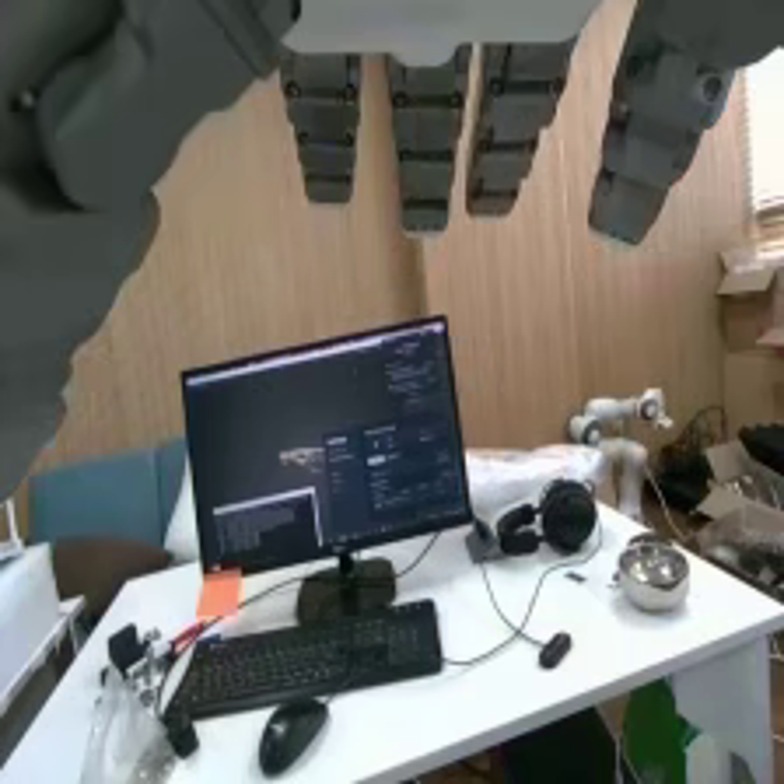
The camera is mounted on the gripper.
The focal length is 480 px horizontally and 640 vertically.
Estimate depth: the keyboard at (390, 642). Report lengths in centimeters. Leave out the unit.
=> 80.3
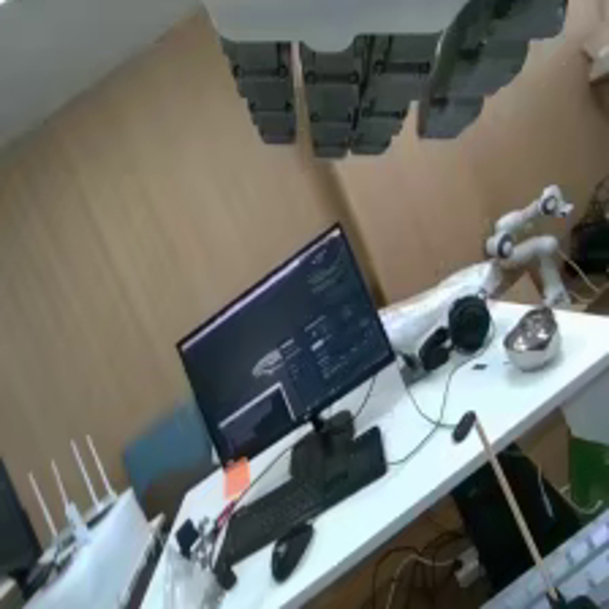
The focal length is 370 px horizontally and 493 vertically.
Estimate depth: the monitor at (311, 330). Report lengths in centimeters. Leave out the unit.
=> 104.0
